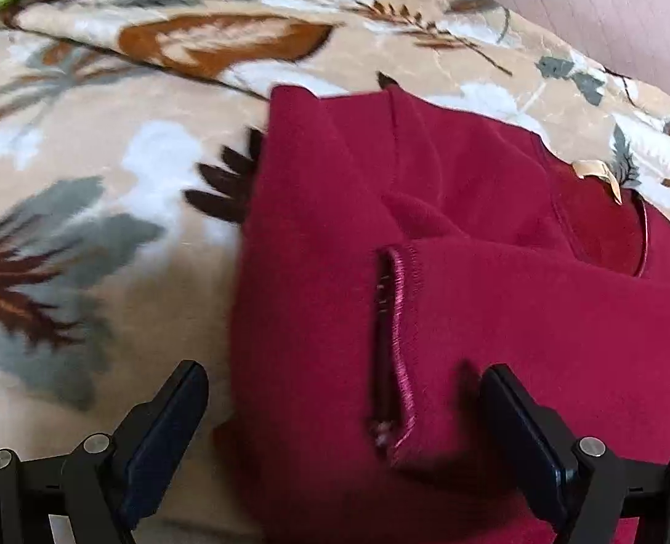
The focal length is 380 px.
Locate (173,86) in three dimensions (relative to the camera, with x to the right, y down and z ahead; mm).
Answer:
(-99, -113, 197)

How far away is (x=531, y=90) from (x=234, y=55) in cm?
23.1

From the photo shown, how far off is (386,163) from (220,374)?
0.12 m

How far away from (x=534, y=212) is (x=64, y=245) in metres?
0.23

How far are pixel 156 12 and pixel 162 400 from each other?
0.982ft

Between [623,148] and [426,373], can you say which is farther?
[623,148]

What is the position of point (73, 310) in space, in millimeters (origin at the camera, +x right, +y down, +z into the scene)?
(-99, 14, 118)

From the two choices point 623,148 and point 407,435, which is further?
point 623,148

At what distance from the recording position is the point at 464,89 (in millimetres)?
247

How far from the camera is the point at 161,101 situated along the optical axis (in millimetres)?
189

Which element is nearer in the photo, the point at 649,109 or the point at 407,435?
the point at 407,435

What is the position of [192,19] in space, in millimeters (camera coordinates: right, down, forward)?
(-109, -192, 227)

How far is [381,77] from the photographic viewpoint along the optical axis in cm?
23.4

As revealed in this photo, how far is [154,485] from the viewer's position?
70 millimetres

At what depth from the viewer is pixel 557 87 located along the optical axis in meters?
0.26

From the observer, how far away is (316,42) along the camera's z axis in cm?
23.7

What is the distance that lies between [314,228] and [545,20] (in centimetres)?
42.9

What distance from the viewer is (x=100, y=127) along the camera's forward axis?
0.569 feet

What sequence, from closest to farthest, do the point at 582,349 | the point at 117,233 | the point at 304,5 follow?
1. the point at 582,349
2. the point at 117,233
3. the point at 304,5

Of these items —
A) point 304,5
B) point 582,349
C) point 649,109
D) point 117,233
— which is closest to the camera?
point 582,349

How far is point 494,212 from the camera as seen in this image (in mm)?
174

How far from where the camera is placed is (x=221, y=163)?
0.564 ft

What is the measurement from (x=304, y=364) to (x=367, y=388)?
0.02 meters
